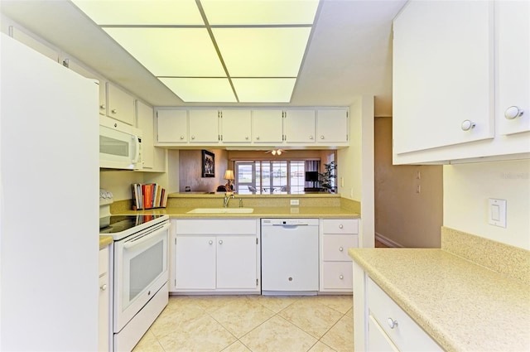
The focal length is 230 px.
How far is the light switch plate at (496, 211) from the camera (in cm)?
91.6
